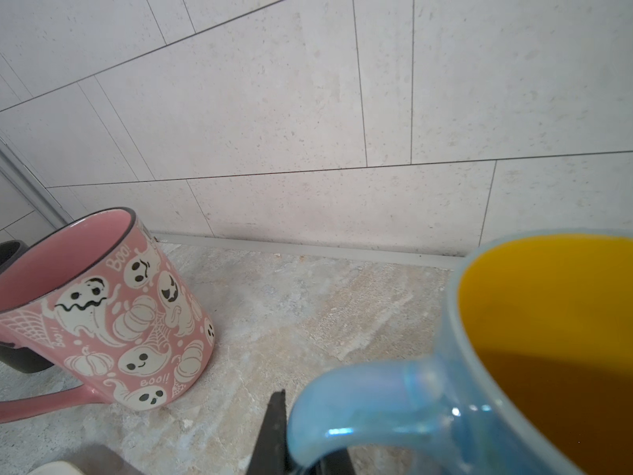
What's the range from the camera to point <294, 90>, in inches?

8.9

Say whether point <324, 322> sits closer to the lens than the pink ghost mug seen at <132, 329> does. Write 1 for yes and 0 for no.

0

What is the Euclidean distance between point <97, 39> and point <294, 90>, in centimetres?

20.9

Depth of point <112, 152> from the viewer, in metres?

0.353

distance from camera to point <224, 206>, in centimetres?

32.7

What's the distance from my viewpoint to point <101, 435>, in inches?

7.4

